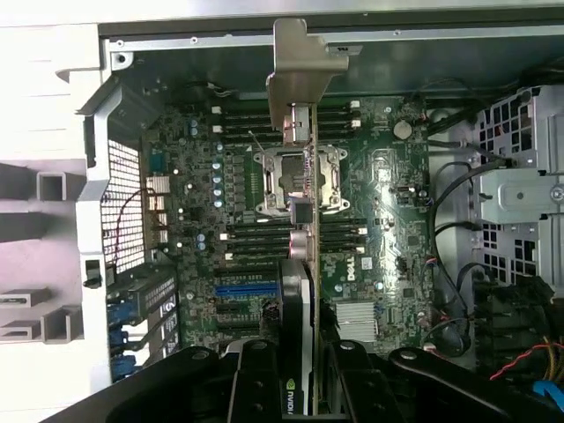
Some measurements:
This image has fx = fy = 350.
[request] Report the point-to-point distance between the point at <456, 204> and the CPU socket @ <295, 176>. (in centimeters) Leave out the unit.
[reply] 19.0
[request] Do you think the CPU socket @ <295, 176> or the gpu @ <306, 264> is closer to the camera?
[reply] gpu
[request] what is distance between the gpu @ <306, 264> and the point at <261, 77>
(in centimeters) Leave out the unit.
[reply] 22.3
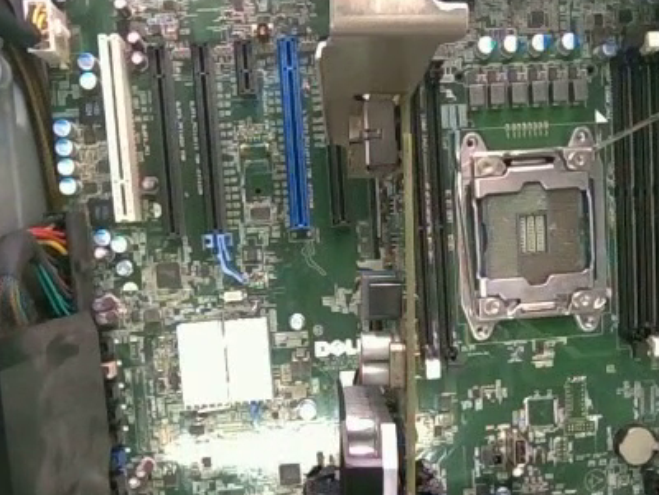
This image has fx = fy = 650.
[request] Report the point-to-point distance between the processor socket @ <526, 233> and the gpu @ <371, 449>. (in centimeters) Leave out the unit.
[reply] 22.2
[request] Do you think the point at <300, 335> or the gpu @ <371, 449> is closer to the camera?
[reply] gpu @ <371, 449>
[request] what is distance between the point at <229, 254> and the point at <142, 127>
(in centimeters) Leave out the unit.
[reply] 7.4
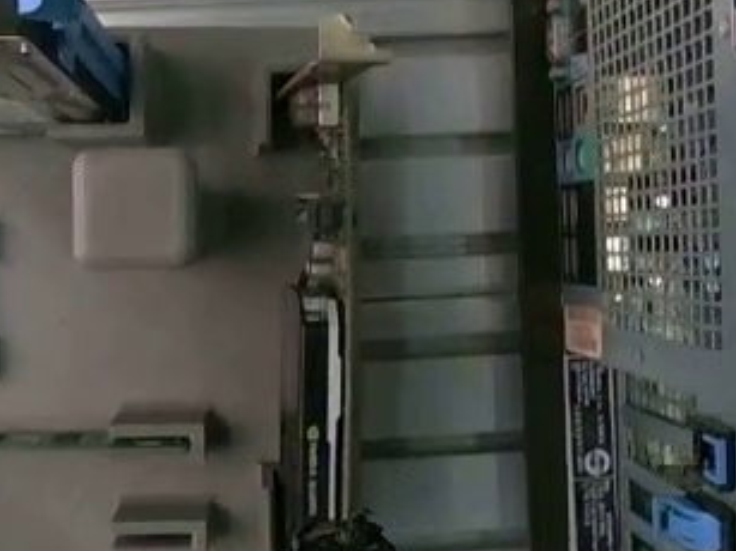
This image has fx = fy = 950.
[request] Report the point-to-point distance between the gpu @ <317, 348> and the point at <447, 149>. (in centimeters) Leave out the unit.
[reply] 12.2
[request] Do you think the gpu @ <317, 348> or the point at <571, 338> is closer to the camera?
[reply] gpu @ <317, 348>
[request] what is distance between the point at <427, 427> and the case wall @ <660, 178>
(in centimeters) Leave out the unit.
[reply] 15.0
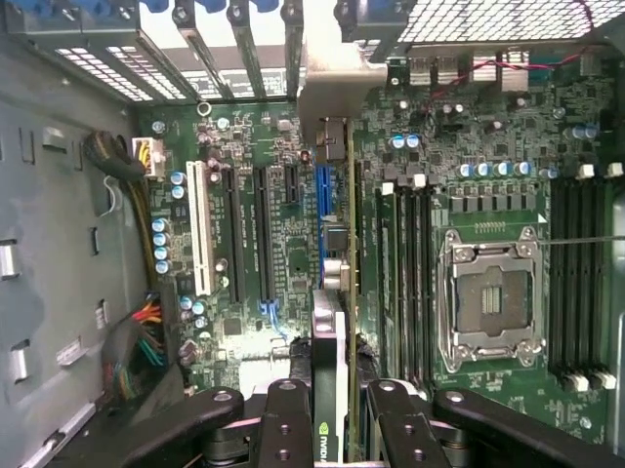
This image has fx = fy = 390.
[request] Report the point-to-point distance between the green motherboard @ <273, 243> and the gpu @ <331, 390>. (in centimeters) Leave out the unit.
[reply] 14.4
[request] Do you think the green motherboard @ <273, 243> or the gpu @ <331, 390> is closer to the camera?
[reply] gpu
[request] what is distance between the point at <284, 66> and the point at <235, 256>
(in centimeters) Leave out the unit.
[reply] 12.3
